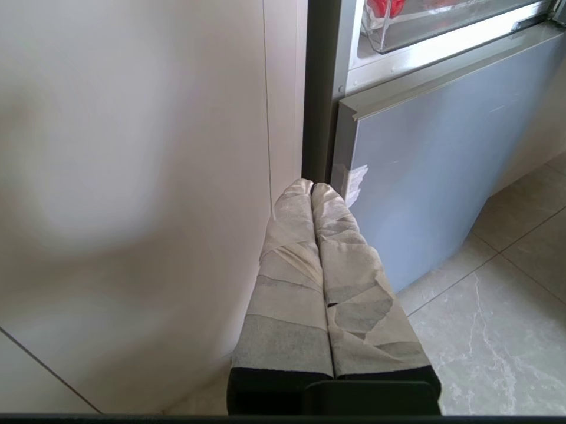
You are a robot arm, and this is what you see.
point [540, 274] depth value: 127 cm.
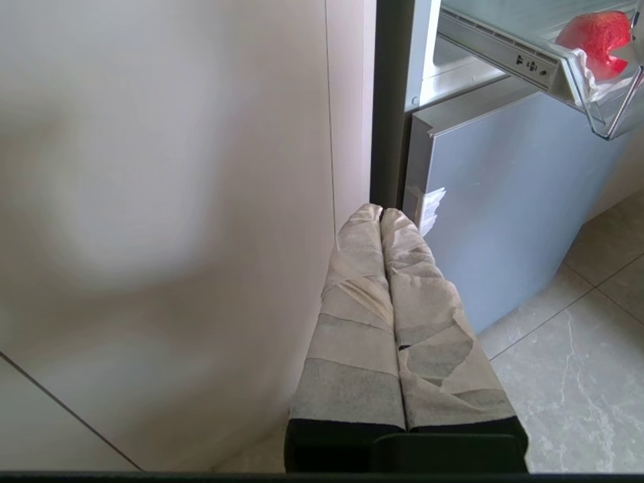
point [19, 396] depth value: 53 cm.
